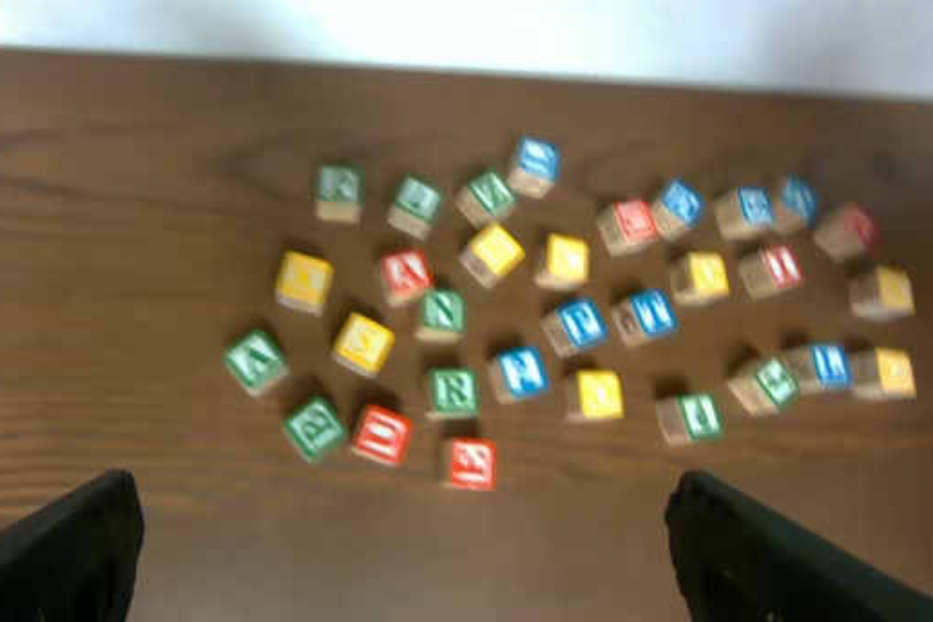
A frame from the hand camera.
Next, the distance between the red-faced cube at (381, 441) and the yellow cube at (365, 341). Estimated: 67 millimetres.
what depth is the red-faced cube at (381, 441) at It's 382 millimetres away.
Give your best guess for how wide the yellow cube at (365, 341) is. 34 millimetres or so.
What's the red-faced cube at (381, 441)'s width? Best guess: 35 millimetres.
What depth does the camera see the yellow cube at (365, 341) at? About 402 millimetres from the camera.
